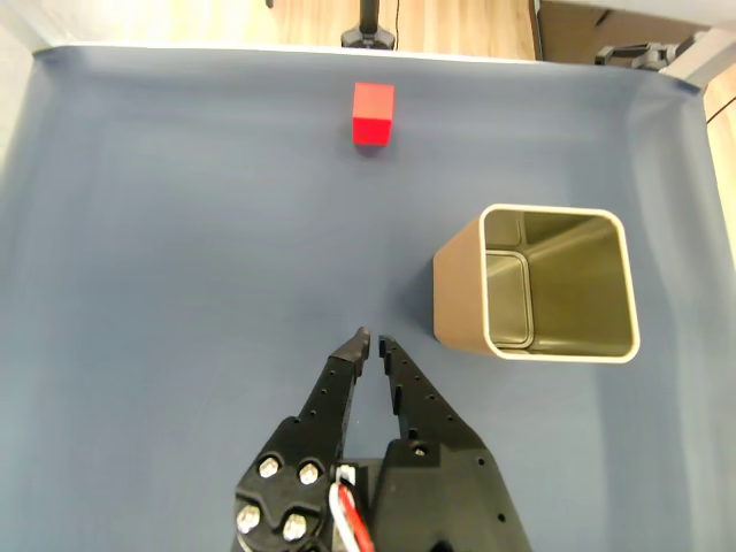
What's the camera's distance to the point at (x=521, y=378)?
It's roughly 21.3 cm from the lens.

Estimate the distance from the camera to the red cube located at (x=373, y=114).
Depth: 19.9 cm.

Compute the depth of the point at (x=639, y=442) in camera coordinates.
20.6 cm.

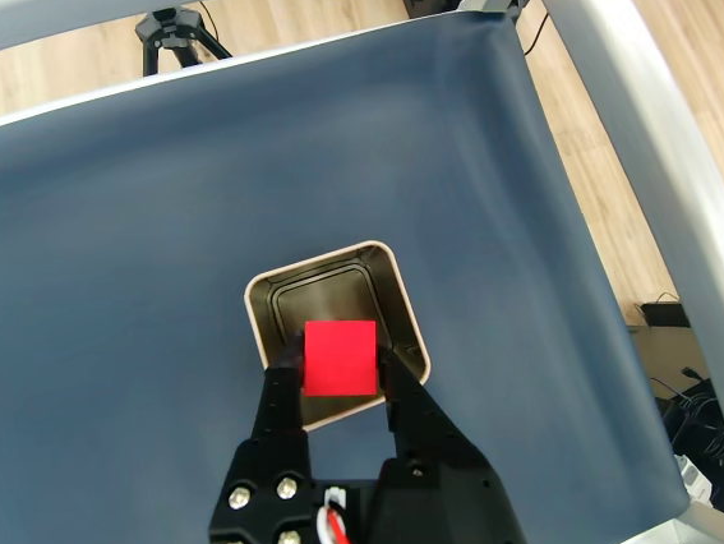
What's the camera's distance to the point at (x=95, y=305)?
It's roughly 22.4 cm from the lens.

Estimate the distance from the camera to the point at (x=550, y=506).
Depth: 24.4 cm.

Compute the depth of the point at (x=648, y=489) in camera coordinates.
25.1 cm.

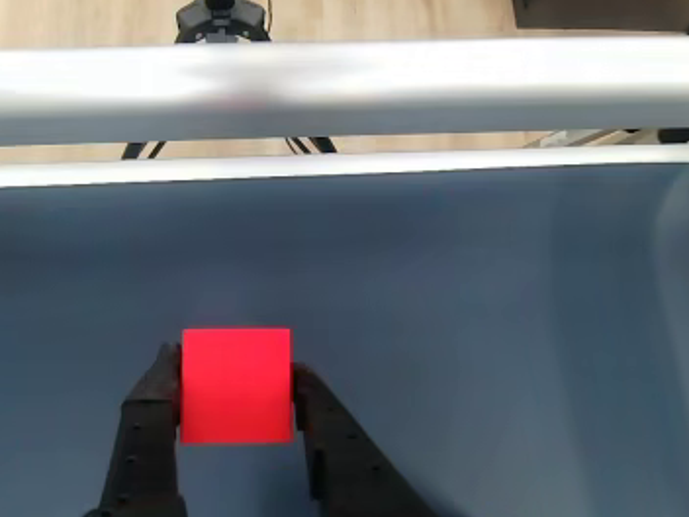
What's the camera's distance to the point at (x=116, y=363)?
It's roughly 20.7 cm from the lens.

Estimate the distance from the camera to the point at (x=79, y=328).
Depth: 20.5 cm.

Compute the depth of the point at (x=664, y=478) in camera coordinates.
26.0 cm.

